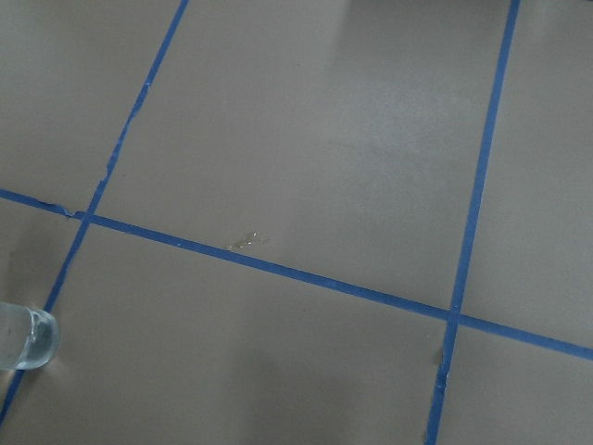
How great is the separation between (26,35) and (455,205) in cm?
58.6

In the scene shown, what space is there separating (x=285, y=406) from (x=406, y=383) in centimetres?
11.5

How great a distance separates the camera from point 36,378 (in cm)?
43.2

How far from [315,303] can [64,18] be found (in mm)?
503

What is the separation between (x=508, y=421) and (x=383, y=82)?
0.369 m

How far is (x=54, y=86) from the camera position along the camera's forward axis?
0.537 metres

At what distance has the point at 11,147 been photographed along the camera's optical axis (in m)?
0.516

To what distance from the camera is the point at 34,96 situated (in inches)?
21.07

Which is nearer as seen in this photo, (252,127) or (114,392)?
(114,392)

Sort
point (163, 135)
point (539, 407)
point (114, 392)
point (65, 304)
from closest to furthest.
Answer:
point (539, 407)
point (114, 392)
point (65, 304)
point (163, 135)

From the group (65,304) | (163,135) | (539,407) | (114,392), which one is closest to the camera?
(539,407)

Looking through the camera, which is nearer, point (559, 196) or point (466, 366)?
point (466, 366)

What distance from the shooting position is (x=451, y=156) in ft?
1.514

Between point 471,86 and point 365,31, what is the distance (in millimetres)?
142

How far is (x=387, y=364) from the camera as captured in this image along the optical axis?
1.332ft

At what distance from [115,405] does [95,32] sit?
455 mm

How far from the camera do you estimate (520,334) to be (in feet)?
1.322

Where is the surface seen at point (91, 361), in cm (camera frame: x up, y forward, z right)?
(-14.1, 43.2, -20.8)

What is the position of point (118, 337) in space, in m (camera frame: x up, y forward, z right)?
(-0.119, 0.436, -0.183)

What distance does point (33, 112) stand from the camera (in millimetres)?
529

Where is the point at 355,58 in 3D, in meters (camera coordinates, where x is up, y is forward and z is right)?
(0.193, 0.509, 0.069)

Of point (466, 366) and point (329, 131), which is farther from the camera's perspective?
point (329, 131)

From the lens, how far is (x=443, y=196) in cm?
44.9
